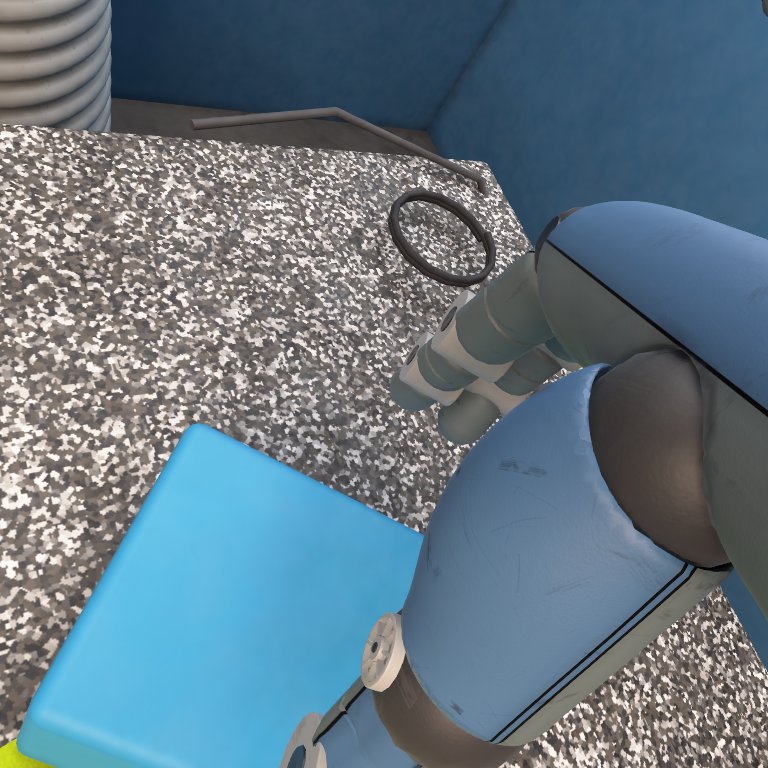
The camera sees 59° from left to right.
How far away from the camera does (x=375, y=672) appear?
0.490ft

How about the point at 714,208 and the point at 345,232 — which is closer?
the point at 345,232

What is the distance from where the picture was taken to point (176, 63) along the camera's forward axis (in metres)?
1.69

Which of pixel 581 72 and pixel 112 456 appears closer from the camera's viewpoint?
pixel 112 456

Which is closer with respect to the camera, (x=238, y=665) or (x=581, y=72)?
(x=238, y=665)

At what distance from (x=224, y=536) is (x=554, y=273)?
0.21 meters

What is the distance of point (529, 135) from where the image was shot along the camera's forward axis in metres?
1.92

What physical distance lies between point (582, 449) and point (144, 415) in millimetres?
441

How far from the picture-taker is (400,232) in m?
0.69

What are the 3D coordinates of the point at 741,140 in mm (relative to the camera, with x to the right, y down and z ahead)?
(762, -519, 1444)

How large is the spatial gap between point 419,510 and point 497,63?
1781mm

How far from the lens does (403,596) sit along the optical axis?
0.34 meters

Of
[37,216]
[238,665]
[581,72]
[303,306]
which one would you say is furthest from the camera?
[581,72]

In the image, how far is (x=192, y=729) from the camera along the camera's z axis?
0.27 metres

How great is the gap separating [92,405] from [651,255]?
1.445 ft

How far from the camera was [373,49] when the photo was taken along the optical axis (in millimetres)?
1886

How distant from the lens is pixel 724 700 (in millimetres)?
616

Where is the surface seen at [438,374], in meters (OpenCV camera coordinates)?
(0.022, -0.004, 0.278)

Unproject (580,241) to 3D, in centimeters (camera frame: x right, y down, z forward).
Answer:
(4.8, -3.5, 16.4)

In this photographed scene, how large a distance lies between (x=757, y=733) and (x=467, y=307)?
59.4 cm

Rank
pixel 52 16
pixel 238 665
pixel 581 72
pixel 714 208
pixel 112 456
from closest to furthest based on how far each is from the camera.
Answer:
1. pixel 238 665
2. pixel 112 456
3. pixel 52 16
4. pixel 714 208
5. pixel 581 72

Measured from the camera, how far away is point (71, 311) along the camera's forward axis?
51.5cm

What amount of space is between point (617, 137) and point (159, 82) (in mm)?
1163
